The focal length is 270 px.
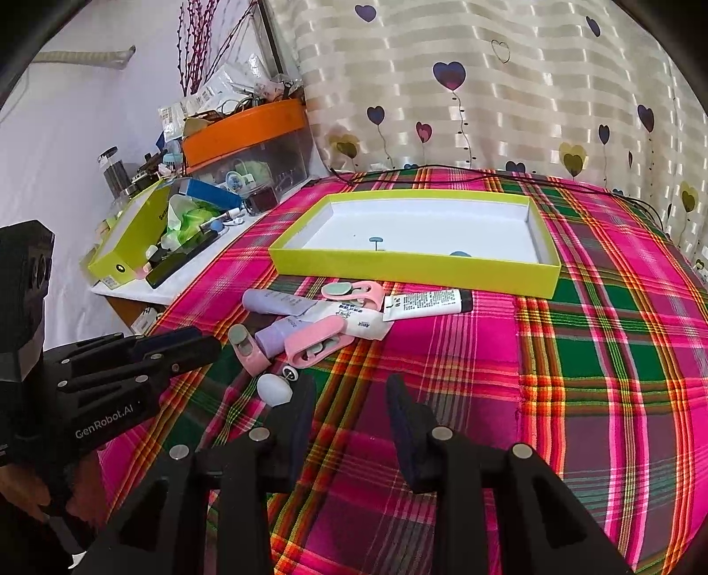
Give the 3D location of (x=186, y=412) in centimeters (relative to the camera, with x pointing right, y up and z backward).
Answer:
(-13.8, -8.5, -18.6)

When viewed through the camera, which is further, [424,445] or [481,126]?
[481,126]

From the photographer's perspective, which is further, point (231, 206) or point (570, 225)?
point (231, 206)

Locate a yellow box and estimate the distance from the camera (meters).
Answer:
(128,234), 0.427 meters

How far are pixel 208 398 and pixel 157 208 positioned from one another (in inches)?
23.05

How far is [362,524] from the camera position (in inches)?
4.30

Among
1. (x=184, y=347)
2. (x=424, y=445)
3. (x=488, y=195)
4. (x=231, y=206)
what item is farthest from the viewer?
(x=231, y=206)

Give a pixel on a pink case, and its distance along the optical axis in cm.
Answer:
(314, 339), 18.6 cm

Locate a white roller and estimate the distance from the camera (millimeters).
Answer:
(275, 389), 165 millimeters

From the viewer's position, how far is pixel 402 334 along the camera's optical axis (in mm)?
200

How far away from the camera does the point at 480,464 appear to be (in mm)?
65

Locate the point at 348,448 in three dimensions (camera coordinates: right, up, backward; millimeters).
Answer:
(-1, -81, -145)

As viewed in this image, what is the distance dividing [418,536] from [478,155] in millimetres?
610

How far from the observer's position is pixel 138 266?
0.46 meters

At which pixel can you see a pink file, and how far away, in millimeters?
(247, 350), 196 millimeters

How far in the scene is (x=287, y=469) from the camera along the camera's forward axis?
68 millimetres

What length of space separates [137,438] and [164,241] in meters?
0.47

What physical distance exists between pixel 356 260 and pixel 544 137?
1.672ft

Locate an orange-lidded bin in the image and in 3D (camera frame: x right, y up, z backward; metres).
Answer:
(246, 128), at (-0.206, 0.358, -0.417)

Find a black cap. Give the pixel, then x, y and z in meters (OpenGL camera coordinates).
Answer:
[466, 300], at (0.086, 0.007, -0.189)

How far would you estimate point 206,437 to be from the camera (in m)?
0.17

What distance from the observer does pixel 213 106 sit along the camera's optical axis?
421mm

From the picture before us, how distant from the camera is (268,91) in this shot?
40.5cm
